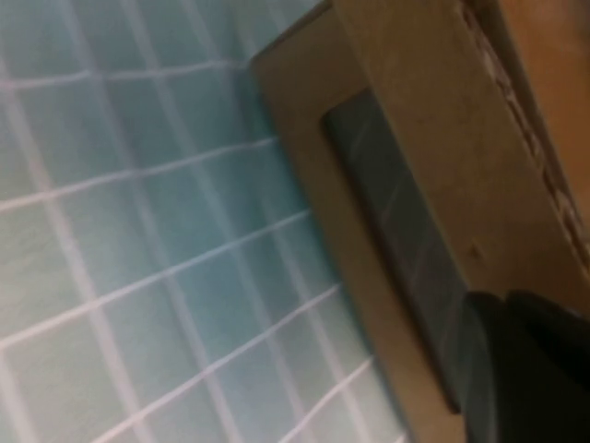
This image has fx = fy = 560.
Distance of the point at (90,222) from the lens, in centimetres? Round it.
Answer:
24
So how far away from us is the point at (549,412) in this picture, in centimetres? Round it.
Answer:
7
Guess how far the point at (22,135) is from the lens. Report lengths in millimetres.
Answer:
228
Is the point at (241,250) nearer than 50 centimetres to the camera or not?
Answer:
Yes.
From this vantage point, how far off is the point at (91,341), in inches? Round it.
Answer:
9
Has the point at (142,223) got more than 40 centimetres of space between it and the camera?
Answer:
No.
